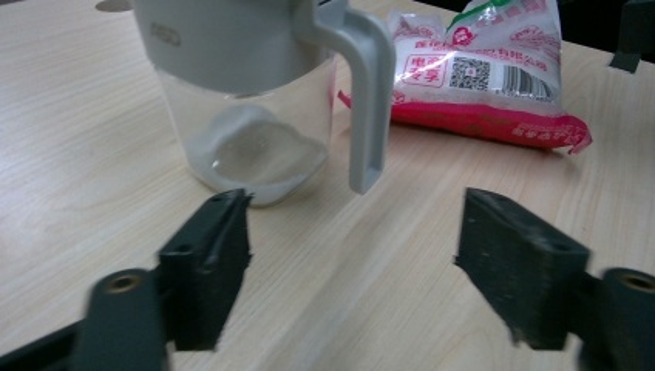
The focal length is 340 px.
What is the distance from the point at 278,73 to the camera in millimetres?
128

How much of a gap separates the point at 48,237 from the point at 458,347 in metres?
0.19

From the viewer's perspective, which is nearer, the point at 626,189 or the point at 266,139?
the point at 266,139

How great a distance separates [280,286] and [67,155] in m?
0.15

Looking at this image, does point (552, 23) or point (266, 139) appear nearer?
point (266, 139)

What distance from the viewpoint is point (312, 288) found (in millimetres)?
145

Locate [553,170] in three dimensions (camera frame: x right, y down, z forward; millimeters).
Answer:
(142, -9, 209)

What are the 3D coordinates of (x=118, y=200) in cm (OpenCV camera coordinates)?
(-10.8, 0.7, 17.1)

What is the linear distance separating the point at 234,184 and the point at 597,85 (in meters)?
0.32

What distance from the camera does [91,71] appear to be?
10.04 inches

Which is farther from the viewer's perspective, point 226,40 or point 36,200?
point 36,200

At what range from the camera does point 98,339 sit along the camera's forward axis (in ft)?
0.17

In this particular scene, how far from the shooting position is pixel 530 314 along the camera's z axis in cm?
7.1

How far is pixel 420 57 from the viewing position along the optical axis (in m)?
0.21

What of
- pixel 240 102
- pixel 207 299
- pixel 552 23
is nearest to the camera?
pixel 207 299

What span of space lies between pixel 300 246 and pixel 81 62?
24.5cm

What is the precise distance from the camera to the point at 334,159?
20.3 centimetres

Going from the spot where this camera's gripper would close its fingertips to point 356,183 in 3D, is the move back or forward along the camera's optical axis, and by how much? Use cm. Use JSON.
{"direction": "forward", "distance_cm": 3.6}

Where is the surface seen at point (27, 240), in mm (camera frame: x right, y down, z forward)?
(-137, 25, 152)

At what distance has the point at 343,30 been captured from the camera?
0.383 ft

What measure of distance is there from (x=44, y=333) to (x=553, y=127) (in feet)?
0.86

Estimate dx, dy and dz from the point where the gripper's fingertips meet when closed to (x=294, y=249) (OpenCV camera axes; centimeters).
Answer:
(-2.5, 2.2, 4.4)

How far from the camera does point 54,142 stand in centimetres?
19.7

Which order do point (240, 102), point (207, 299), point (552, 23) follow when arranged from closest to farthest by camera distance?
point (207, 299)
point (240, 102)
point (552, 23)

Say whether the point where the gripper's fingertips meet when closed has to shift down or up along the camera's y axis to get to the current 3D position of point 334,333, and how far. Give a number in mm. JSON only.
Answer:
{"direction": "down", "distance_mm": 51}

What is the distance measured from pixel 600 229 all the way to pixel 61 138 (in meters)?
0.31

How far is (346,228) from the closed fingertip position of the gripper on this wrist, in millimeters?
57
